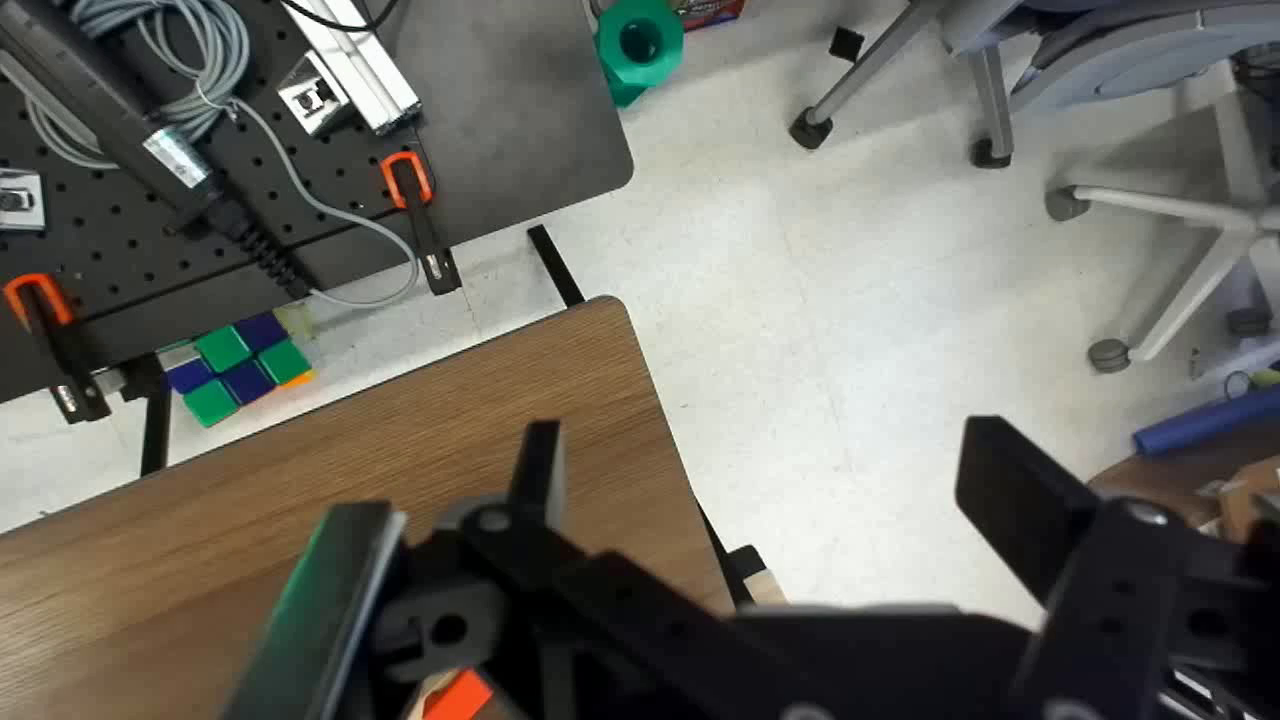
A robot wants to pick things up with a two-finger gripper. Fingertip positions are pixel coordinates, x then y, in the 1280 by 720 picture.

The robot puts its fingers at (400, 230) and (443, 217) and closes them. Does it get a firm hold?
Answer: Yes

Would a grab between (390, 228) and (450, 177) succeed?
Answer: Yes

